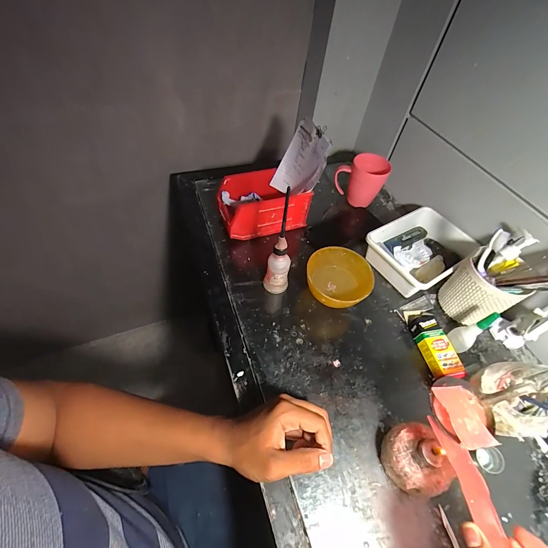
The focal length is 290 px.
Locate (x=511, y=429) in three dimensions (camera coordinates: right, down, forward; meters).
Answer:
(0.295, 0.194, 0.359)

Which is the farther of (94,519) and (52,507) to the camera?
(94,519)

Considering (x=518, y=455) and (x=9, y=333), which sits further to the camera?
(x=9, y=333)

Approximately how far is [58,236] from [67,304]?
0.287 m

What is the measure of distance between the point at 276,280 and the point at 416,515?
352 mm

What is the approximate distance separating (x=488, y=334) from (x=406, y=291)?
15.2 centimetres

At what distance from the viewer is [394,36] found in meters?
0.619

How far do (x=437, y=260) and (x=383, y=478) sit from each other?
0.391 meters

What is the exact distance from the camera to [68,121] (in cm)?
67.3

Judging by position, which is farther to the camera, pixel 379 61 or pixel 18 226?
pixel 18 226

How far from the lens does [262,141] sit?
0.781 m

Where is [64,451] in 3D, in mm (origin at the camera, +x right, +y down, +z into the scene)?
(-245, 207, 337)

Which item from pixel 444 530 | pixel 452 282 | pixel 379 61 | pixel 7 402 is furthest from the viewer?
pixel 379 61

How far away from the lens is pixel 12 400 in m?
0.286

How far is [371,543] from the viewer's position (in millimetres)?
324

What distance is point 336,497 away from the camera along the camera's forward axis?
347 millimetres

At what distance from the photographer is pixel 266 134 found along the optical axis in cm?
76.6

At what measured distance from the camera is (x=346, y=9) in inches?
20.70

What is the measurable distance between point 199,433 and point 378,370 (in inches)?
10.78

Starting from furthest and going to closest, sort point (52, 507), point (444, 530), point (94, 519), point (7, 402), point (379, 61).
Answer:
point (379, 61), point (444, 530), point (7, 402), point (94, 519), point (52, 507)

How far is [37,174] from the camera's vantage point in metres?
0.760

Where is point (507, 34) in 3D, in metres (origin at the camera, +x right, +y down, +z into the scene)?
(0.382, -0.392, 0.473)

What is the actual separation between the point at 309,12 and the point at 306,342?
0.671m
